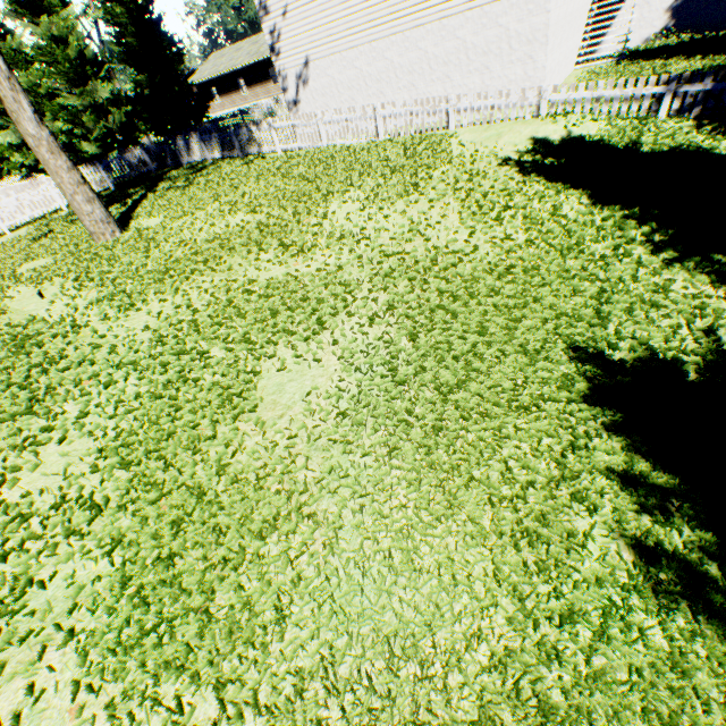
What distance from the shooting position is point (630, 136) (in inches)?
327

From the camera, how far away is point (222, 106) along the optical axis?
1756 inches

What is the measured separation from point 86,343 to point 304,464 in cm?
485

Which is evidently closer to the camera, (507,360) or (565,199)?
(507,360)

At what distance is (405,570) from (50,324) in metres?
7.55

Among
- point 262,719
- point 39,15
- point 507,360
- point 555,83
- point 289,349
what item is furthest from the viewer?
point 39,15

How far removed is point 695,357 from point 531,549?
9.05 ft

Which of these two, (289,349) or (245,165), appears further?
(245,165)

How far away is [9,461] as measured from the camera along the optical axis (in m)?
4.19

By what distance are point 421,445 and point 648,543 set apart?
5.75ft

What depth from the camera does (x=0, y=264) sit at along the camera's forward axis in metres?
11.8

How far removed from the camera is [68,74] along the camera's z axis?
2320cm

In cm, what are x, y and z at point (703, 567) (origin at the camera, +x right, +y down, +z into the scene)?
(230, 138, 245)

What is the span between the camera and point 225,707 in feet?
7.48

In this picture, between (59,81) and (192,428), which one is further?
(59,81)

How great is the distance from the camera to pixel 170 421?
4059mm

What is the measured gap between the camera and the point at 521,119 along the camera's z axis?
10.1 metres

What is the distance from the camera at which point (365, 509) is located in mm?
3045

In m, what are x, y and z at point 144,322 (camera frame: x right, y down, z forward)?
(-3.61, -0.67, 6.01)

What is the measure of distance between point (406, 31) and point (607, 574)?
50.5 feet

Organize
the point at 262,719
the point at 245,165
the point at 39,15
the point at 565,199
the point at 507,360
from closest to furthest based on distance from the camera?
the point at 262,719, the point at 507,360, the point at 565,199, the point at 245,165, the point at 39,15

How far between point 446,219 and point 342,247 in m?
1.98

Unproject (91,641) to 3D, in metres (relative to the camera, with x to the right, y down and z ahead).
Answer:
(-1.94, 1.99, 2.60)
